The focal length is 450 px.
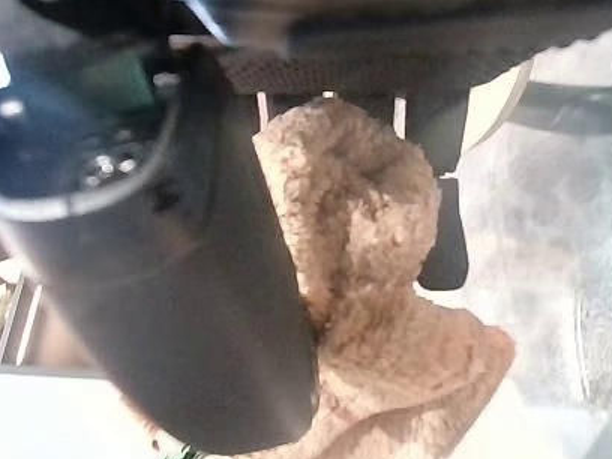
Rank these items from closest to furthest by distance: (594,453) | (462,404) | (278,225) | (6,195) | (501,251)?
1. (6,195)
2. (278,225)
3. (462,404)
4. (594,453)
5. (501,251)

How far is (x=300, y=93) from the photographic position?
0.09 m

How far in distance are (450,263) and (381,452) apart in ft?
0.18

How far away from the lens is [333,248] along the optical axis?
9.2 centimetres

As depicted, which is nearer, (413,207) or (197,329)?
(197,329)

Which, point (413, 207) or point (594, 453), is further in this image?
point (594, 453)

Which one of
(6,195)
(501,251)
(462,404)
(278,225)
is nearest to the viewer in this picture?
(6,195)

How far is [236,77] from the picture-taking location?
0.08 meters

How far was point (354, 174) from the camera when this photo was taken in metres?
0.09

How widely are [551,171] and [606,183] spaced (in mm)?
61

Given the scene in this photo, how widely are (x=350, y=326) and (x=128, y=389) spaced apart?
0.04 meters

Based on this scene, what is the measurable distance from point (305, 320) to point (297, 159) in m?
0.03

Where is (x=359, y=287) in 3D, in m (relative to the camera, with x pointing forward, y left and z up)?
(0.093, -0.011, -0.012)

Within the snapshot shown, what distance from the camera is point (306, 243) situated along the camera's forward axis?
9.1 centimetres

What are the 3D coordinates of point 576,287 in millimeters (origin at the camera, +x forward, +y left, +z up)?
(343, -209, -44)

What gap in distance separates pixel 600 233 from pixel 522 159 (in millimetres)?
119

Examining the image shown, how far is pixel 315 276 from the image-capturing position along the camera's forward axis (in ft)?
0.30

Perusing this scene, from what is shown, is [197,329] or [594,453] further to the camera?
[594,453]

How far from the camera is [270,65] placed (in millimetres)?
78

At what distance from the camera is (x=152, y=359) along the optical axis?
0.07 meters

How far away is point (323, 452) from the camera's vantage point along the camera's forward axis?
111 millimetres

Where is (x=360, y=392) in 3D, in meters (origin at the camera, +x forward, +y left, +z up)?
(0.099, -0.012, -0.035)

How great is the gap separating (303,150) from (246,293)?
36 millimetres
